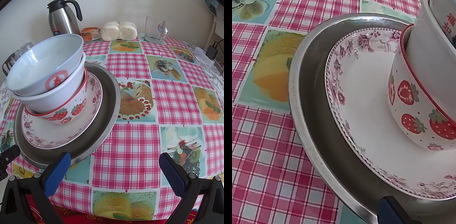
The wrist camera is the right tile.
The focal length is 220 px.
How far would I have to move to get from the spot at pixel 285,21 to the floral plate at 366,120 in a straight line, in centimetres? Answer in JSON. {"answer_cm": 18.9}
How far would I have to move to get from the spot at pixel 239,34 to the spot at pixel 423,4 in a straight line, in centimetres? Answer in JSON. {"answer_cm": 22.6}
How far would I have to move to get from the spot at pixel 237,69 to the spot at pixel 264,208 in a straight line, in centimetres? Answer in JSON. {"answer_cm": 15.8}
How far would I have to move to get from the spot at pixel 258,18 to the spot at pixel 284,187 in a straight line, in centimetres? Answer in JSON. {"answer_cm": 23.0}
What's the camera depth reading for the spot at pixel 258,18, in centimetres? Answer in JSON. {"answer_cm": 27.0}
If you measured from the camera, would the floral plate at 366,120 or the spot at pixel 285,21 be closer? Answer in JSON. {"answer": "floral plate at 366,120"}
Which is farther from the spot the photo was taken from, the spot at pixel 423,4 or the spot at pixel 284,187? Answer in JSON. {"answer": "spot at pixel 284,187"}
